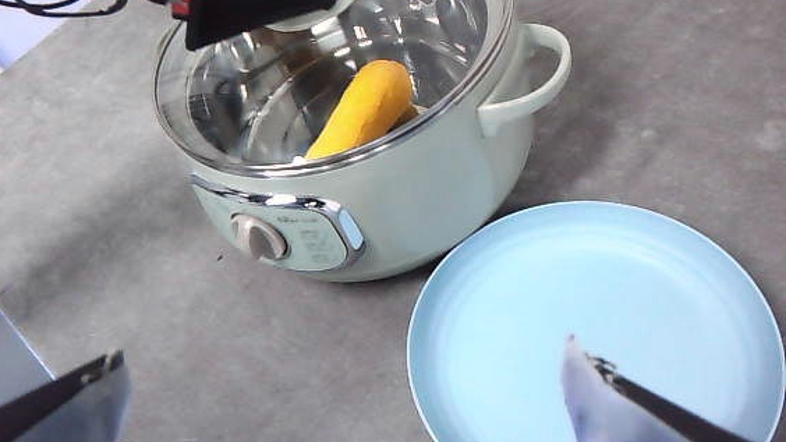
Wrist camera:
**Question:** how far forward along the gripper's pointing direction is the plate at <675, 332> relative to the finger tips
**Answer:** 207 mm

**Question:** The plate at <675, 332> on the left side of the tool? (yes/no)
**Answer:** no

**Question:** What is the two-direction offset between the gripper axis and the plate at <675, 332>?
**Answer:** right by 188 mm; down by 107 mm

